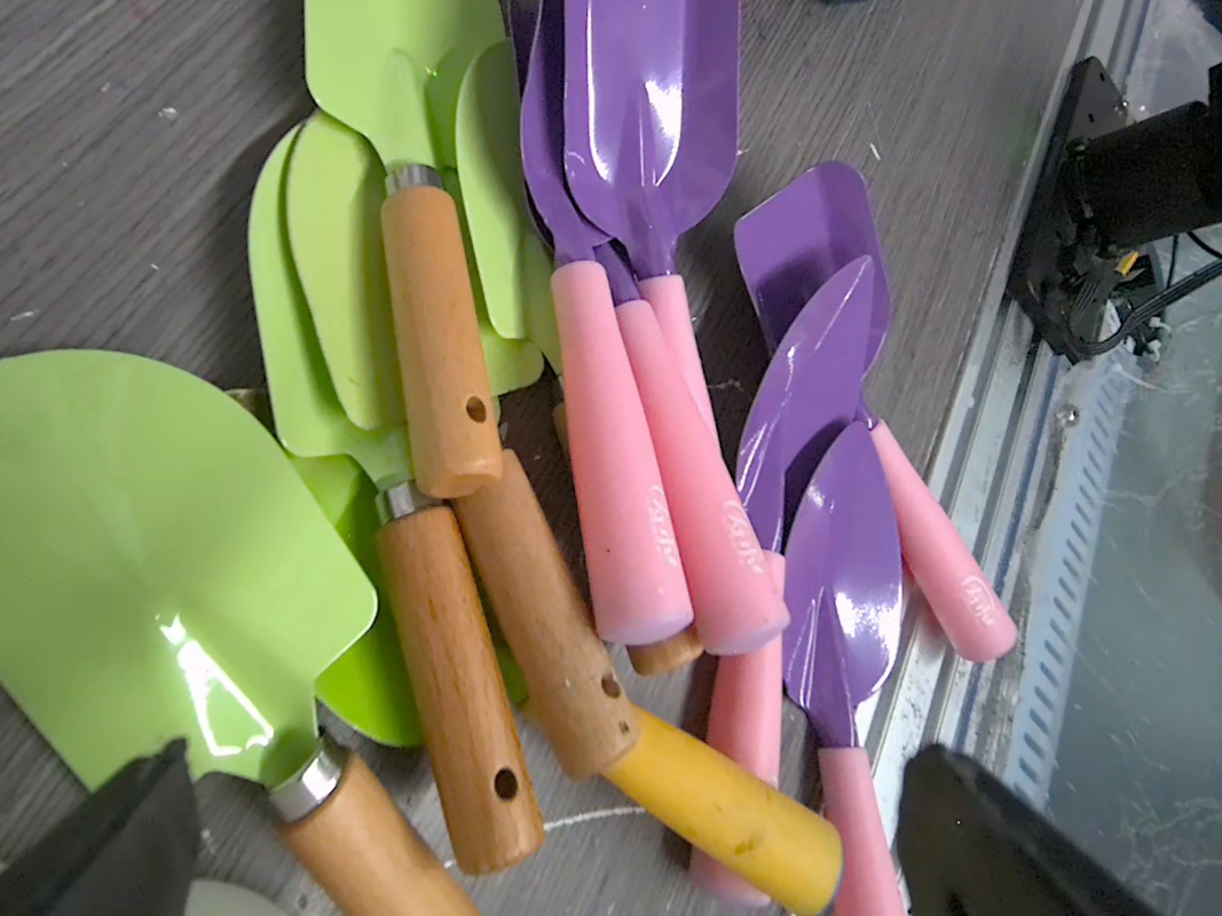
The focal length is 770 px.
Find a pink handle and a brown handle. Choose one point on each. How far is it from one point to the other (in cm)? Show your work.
Pink handle: at (639, 591), depth ≈ 19.0 cm
Brown handle: at (494, 820), depth ≈ 17.2 cm
Offset across the image ≈ 5.6 cm
Depth offset = 19.0 - 17.2 = 1.8 cm
Total distance = √(offset across the image² + depth offset²) = √(5.6² + 1.8²) = 5.9 cm
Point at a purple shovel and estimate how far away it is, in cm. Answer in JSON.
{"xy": [654, 57], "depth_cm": 25.5}
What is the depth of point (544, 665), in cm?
19.0
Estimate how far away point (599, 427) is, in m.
0.207
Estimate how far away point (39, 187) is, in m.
0.183
